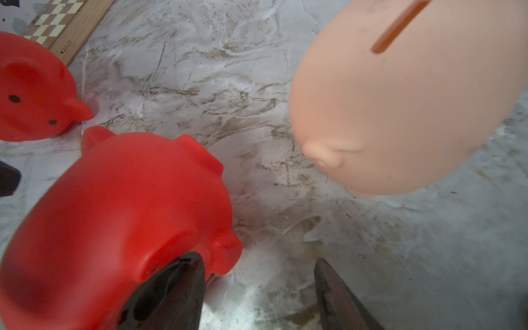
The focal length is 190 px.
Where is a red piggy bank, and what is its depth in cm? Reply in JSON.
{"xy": [136, 206], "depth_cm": 7.9}
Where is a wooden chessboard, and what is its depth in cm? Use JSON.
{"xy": [61, 29], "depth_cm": 30.7}
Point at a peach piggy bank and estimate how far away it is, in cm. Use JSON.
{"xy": [411, 76], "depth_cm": 6.6}
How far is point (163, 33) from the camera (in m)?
0.285
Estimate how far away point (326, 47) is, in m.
0.087
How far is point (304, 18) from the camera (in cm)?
22.5
